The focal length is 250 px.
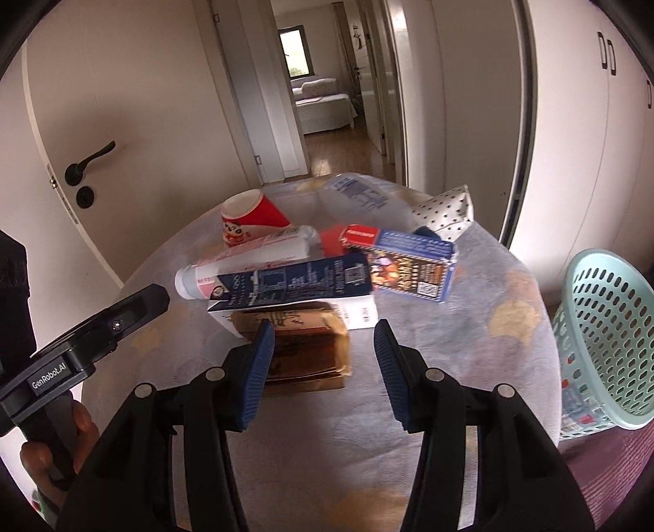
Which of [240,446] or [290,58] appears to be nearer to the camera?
[240,446]

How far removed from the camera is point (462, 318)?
18.5 cm

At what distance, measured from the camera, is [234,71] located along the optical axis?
158.4cm

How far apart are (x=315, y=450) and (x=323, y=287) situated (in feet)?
0.388

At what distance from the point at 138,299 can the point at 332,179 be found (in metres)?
0.250

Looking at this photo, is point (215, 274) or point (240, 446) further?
point (215, 274)

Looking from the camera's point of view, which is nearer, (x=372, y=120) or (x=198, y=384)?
(x=198, y=384)

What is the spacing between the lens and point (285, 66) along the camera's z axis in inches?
68.04

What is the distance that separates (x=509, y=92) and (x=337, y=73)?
479.4cm

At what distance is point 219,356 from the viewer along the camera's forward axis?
20.9cm

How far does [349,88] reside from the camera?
149.70 inches

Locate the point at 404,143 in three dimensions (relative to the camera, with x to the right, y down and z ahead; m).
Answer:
(0.341, -0.536, 0.977)

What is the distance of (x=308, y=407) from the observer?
0.164 meters

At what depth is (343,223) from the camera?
303 mm

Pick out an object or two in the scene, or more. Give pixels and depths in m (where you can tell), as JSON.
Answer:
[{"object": "brown paper packet", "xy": [303, 348], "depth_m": 0.189}, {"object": "round desk", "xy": [470, 368], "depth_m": 0.154}, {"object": "white dotted wrapper", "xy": [446, 213], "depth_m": 0.231}, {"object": "clear crumpled plastic bottle", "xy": [364, 197]}, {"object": "mint-green perforated basket", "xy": [605, 340]}]

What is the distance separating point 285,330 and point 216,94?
1.102 m

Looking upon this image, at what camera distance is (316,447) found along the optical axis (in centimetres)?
14.1

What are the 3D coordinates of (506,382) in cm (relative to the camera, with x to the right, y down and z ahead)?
(13.2, 8.5, 13.5)
